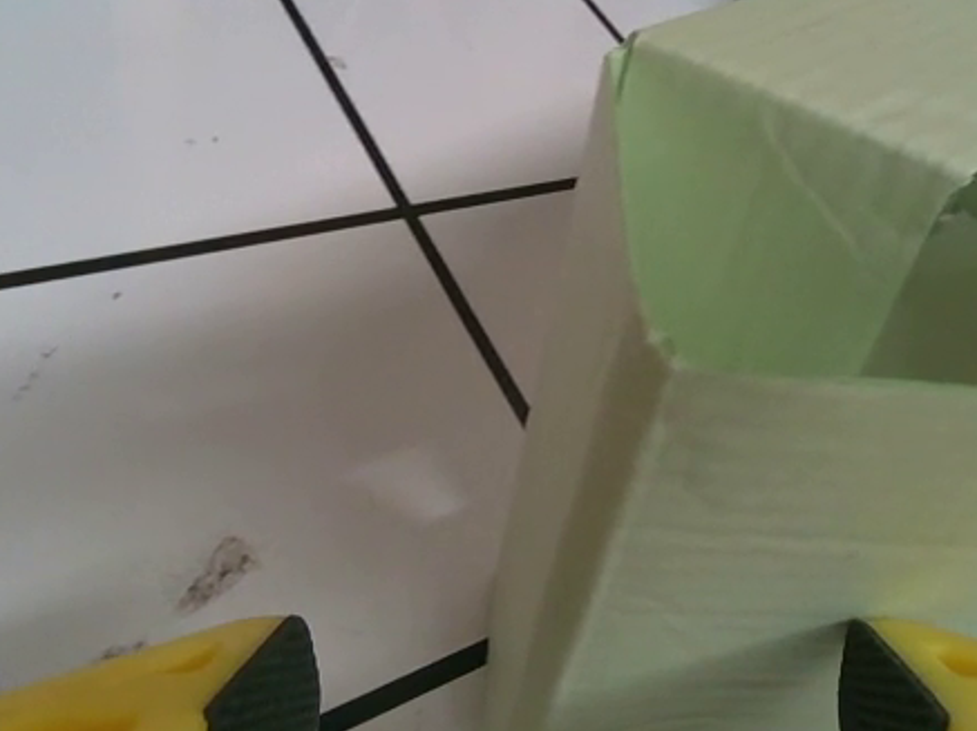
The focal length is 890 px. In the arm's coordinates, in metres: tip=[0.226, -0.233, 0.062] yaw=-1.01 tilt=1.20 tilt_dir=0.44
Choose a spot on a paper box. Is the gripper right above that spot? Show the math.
Paper box: at (765, 461)
Going straight down, the gripper lands at: (579, 660)
Gap right in the picture ≈ 0.005 m
Gap up in the picture ≈ 0.005 m
Picture right, in the arm's axes = (cos(yaw), sin(yaw)) = (cos(-1.01), sin(-1.01)) = (0.532, -0.847)
Picture up, in the arm's axes = (-sin(yaw), cos(yaw)) = (0.847, 0.532)
Move = gap right × picture right + gap up × picture up = 0.005 × (0.532, -0.847) + 0.005 × (0.847, 0.532) = (0.007, -0.002) m
Target = tip + move = (0.226, -0.233) + (0.007, -0.002) = (0.233, -0.235) m
Length of the move = √(0.007² + (-0.002)²) = 0.007 m
Lined up (within 0.02 m)? 0.007 < 0.02, so yes
